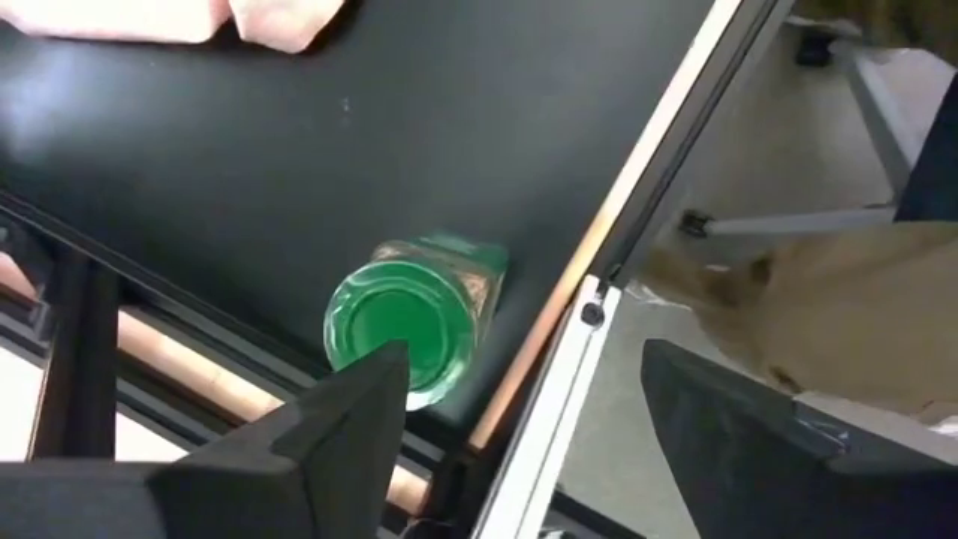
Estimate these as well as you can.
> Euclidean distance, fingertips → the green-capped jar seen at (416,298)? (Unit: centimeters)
4.0
